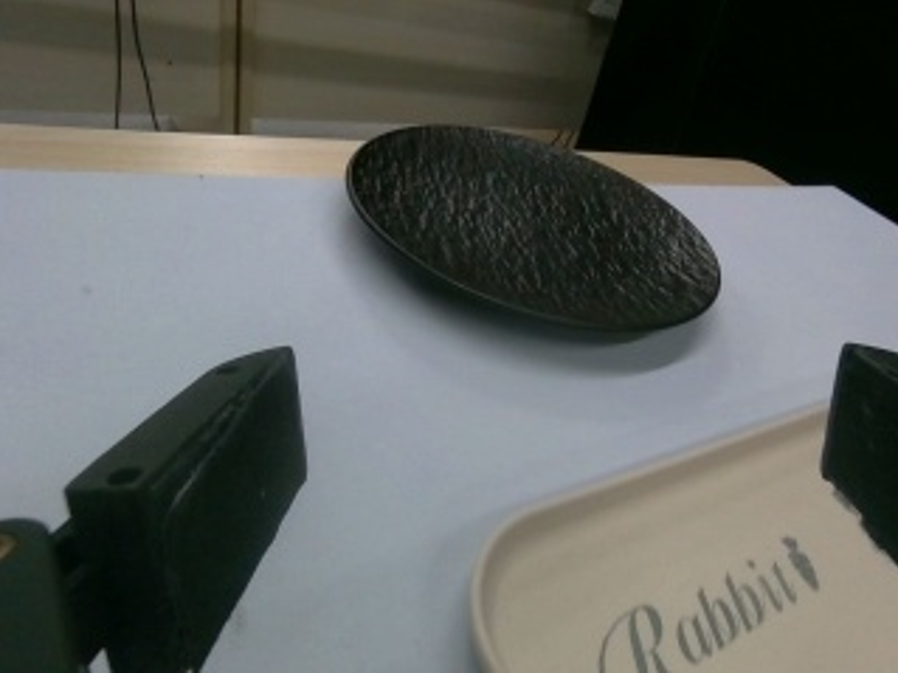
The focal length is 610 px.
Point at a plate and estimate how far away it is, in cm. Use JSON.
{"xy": [530, 226], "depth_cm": 34.7}
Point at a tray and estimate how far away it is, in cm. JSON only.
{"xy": [699, 567], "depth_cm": 19.6}
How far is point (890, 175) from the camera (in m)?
1.116
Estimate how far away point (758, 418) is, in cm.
27.7
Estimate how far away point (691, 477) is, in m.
0.225
